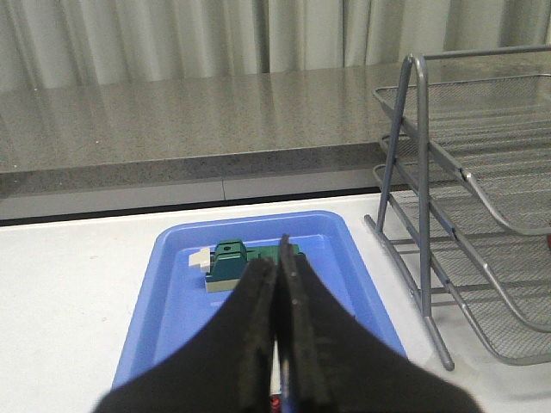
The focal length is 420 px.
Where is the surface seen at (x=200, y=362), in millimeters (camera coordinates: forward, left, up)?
(69, 12, -28)

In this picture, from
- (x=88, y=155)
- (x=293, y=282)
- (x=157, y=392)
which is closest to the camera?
(x=157, y=392)

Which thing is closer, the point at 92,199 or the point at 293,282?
the point at 293,282

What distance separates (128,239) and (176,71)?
664mm

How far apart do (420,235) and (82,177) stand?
52.0 cm

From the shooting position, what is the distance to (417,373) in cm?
6.7

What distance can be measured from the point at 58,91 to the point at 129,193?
62.3 centimetres

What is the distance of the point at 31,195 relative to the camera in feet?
2.244

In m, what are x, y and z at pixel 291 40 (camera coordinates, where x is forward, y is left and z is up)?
(1.140, -0.041, 0.394)

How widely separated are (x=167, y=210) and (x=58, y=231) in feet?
0.557

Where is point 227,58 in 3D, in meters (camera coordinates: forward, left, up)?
(1.164, 0.133, 0.356)

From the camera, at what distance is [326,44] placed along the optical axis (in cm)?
112.5

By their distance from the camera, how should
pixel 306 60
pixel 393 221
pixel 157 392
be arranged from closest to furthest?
pixel 157 392
pixel 393 221
pixel 306 60

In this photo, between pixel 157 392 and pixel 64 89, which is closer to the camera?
pixel 157 392

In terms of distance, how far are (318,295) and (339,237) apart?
476 mm

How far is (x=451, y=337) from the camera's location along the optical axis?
0.437 m

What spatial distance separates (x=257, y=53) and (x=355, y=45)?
26.6cm

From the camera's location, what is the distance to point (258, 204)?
2.356 ft

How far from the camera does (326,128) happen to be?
2.458ft

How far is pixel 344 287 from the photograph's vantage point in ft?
1.660

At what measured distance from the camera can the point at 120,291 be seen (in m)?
0.536

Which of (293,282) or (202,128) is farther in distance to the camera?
(202,128)

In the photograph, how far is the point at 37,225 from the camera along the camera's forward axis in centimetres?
69.4
